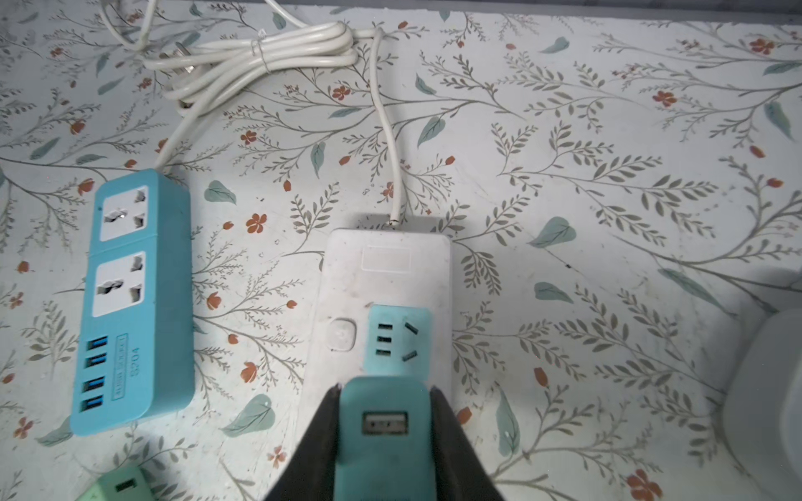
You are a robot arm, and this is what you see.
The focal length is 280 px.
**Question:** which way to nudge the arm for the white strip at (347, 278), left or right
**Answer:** left

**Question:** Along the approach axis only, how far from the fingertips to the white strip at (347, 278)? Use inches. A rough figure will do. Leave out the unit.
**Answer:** 3

